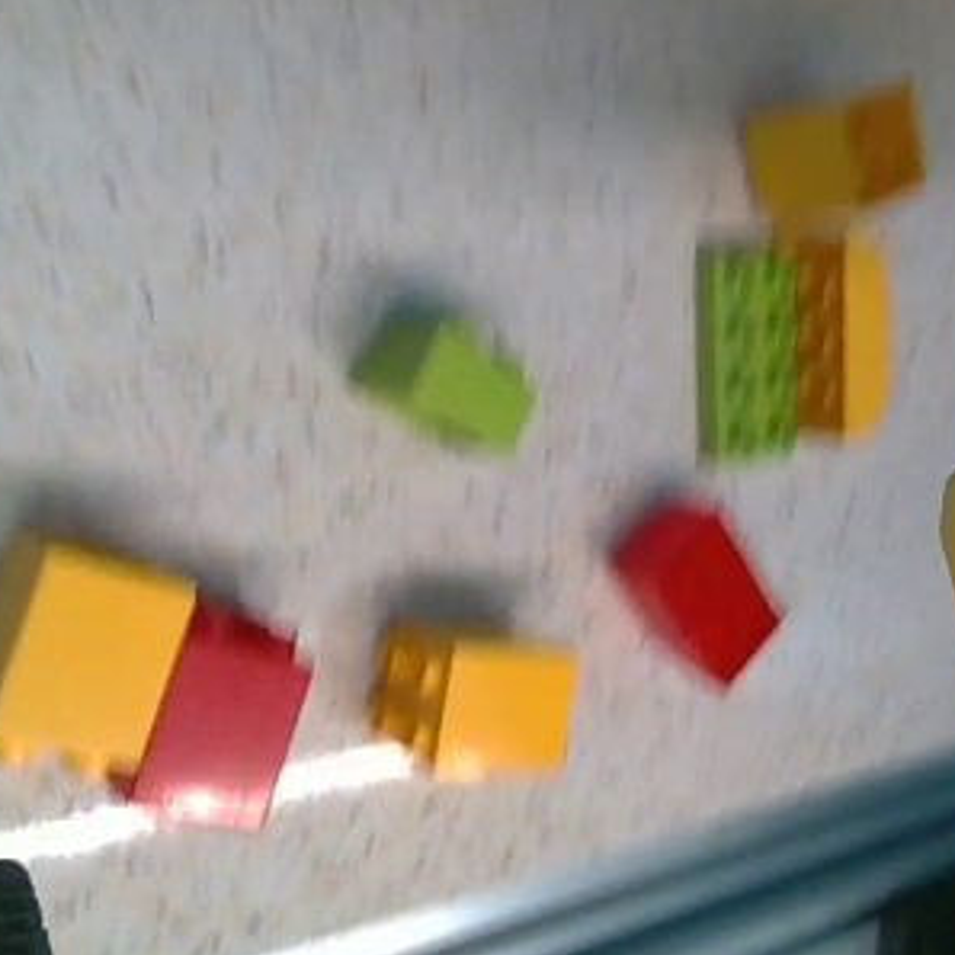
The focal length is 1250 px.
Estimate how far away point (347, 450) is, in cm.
30.9
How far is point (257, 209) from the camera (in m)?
0.289
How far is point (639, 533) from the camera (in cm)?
36.4
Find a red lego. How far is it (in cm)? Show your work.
Pixel: (680, 568)
Endpoints: (647, 514), (745, 660)
Apparent size = √((745 − 647)² + (660 − 514)²) = 176 px
Real size ≈ 5.2 cm
Distance from the camera = focal length × real size ÷ apparent size = 1250 × 5.2 ÷ 176 = 36.9 cm
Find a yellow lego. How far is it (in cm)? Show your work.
Pixel: (75, 642)
Endpoints: (36, 755), (106, 555)
Apparent size = √((106 − 36)² + (755 − 555)²) = 212 px
Real size ≈ 4.1 cm
Distance from the camera = focal length × real size ÷ apparent size = 1250 × 4.1 ÷ 212 = 24.2 cm
